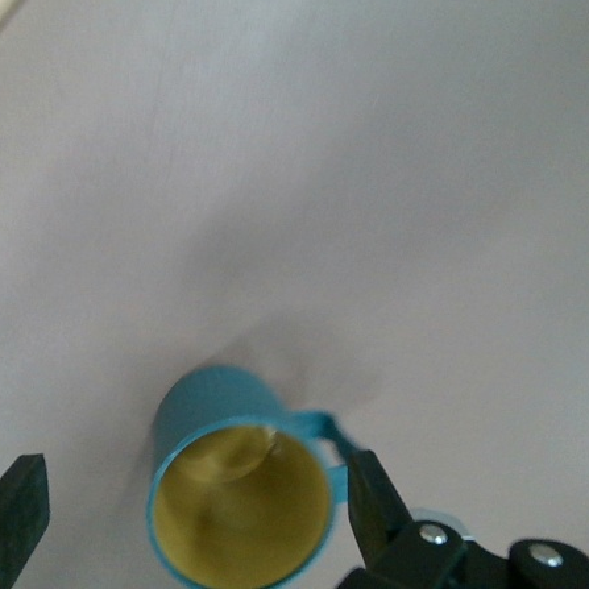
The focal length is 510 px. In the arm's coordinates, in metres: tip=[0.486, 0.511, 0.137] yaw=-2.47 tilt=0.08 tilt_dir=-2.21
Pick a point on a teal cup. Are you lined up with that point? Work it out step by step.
Teal cup: pixel (235, 477)
Spot straight below the gripper: (192, 353)
Offset right in the picture ≈ 0.023 m
Offset up in the picture ≈ -0.073 m
Picture right, in the arm's axes = (cos(yaw), sin(yaw)) = (cos(-2.47), sin(-2.47)) = (-0.783, -0.622)
Picture up, in the arm's axes = (-sin(yaw), cos(yaw)) = (0.622, -0.783)
Move = offset right × picture right + offset up × picture up = 0.023 × (-0.783, -0.622) + (-0.073) × (0.622, -0.783) = (-0.063, 0.043) m
Goal = tip + move = (0.486, 0.511) + (-0.063, 0.043) = (0.423, 0.554) m
Length of the move = √((-0.063)² + 0.043²) = 0.076 m
Lined up (within 0.02 m)? 0.076 ≥ 0.02, so no
